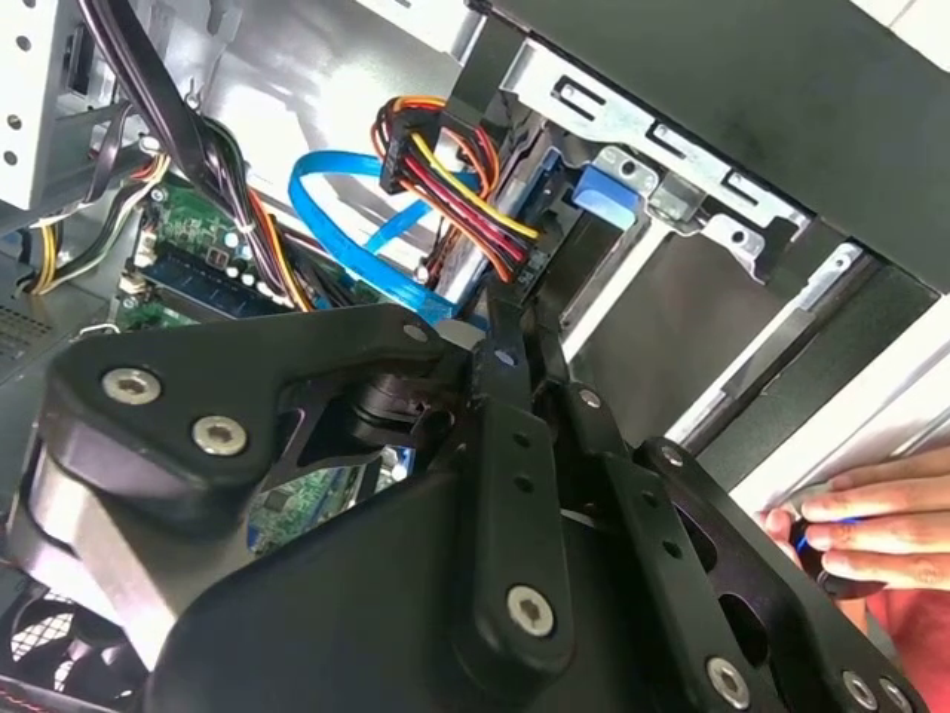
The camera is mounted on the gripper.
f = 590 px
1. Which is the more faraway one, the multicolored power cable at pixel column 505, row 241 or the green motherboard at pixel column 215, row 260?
the green motherboard
